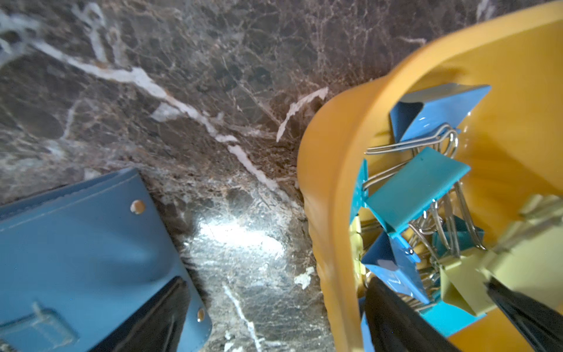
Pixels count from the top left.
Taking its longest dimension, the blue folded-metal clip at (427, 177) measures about 53mm.
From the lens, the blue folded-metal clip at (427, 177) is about 117mm away.
